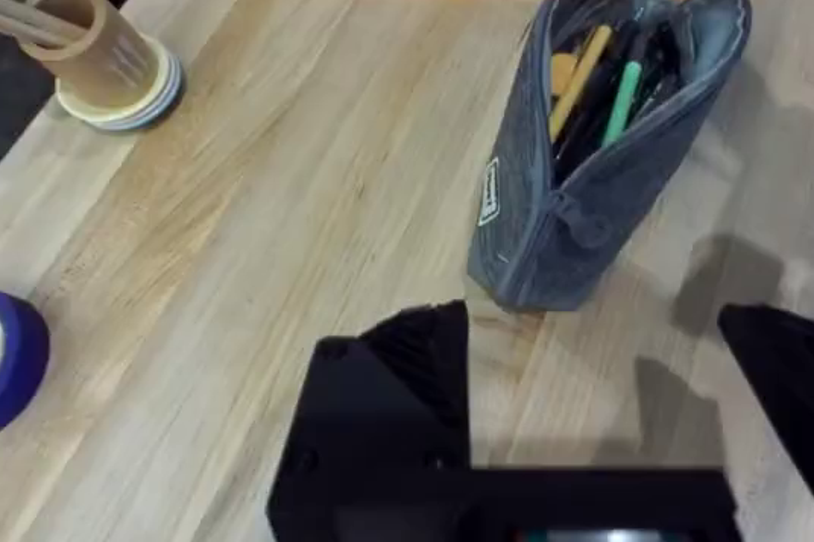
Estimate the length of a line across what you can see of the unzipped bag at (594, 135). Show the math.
Physical size ~ 10.2 cm
Edge pixels: (510, 89), (670, 177)
Size in pixels = sqrt((670 - 510)**2 + (177 - 89)**2) = 183 px
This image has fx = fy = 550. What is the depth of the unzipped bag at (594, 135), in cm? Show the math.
Depth = focal length * physical size / size in pixels = 550 * 10.2 / 183 = 30.7 cm
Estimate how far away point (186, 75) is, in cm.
42.0
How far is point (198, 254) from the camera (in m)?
0.369
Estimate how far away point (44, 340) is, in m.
0.350
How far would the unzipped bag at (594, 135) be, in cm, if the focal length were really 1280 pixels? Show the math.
Depth = focal length * physical size / size in pixels = 1280 * 10.2 / 183 = 71.3 cm
